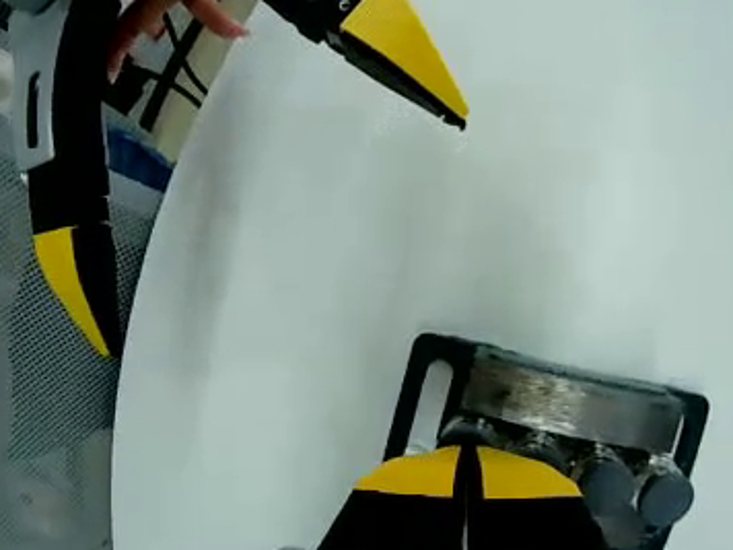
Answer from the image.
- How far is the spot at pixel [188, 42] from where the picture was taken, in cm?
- 129.1cm
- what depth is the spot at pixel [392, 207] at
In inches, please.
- 8.2in
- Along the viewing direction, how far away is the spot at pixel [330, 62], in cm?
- 23.5cm
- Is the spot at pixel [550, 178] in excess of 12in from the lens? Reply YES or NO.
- NO
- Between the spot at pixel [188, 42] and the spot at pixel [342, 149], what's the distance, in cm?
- 144.4cm
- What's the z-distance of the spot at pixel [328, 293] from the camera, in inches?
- 8.3in
